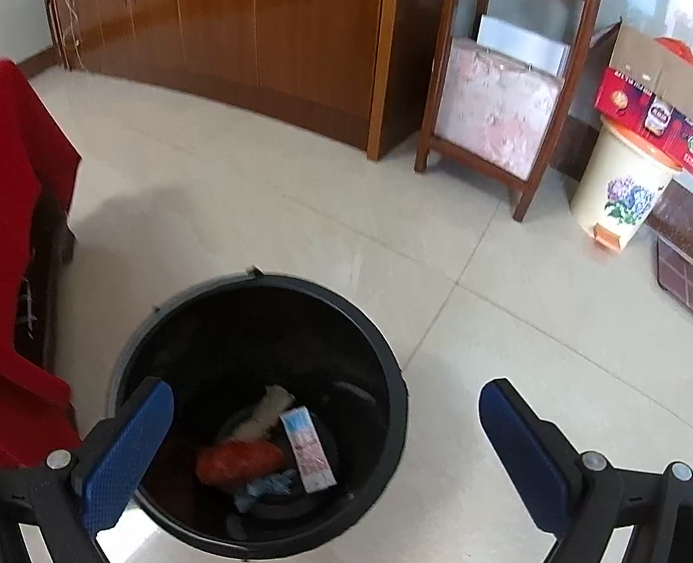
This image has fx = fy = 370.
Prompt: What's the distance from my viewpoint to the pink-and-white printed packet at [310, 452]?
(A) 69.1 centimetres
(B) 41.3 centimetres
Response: B

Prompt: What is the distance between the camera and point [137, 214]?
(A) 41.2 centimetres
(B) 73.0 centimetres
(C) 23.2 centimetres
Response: B

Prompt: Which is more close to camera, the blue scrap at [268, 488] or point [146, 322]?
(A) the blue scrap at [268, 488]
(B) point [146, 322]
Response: B

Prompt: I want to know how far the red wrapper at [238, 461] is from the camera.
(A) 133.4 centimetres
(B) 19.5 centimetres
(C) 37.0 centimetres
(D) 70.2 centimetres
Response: C

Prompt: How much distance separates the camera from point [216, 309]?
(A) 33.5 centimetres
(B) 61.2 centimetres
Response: A

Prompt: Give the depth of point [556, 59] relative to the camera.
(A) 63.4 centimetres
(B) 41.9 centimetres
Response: A

